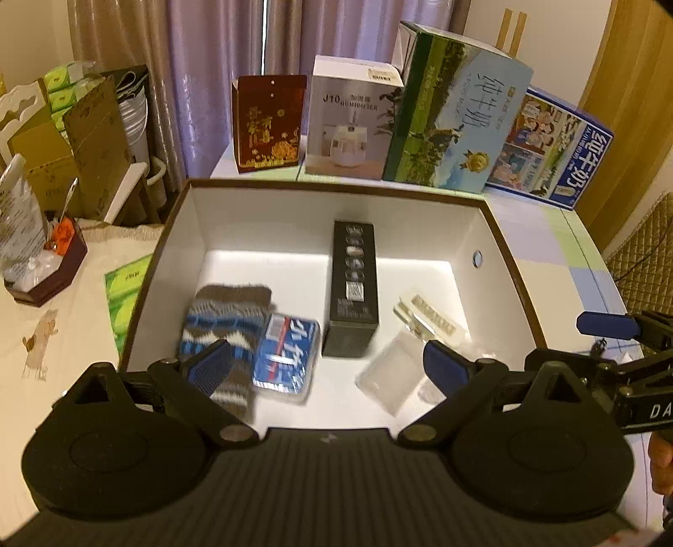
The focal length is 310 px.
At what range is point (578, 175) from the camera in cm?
50.3

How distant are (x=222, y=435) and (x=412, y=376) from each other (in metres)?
0.29

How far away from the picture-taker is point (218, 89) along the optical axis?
1.22 m

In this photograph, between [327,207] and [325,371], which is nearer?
[325,371]

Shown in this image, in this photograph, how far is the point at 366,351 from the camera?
0.33 meters

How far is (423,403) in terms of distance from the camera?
300 millimetres

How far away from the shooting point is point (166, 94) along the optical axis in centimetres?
113.4

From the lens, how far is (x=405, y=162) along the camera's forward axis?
0.50 metres

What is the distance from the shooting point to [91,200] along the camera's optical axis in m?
0.77

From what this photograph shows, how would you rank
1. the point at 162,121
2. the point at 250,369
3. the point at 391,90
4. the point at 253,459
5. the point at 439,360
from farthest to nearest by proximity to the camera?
the point at 162,121 > the point at 391,90 > the point at 250,369 > the point at 439,360 > the point at 253,459

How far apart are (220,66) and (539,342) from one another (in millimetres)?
1488

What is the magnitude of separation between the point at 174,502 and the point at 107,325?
72.8cm

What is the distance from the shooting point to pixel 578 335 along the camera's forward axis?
36.6 cm

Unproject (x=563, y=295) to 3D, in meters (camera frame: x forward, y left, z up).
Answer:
(0.415, -0.391, -0.048)

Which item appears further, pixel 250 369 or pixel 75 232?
pixel 75 232

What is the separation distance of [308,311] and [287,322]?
0.05 metres

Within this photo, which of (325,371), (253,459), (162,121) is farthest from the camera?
(162,121)

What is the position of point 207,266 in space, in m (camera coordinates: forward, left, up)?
(0.379, 0.153, 0.001)

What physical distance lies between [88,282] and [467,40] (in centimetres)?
97.3

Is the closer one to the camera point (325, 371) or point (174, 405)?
point (174, 405)

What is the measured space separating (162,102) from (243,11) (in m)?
0.55

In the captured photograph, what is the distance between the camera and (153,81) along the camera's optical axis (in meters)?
1.07

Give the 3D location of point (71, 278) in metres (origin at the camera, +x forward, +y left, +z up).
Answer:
(0.638, 0.695, -0.032)
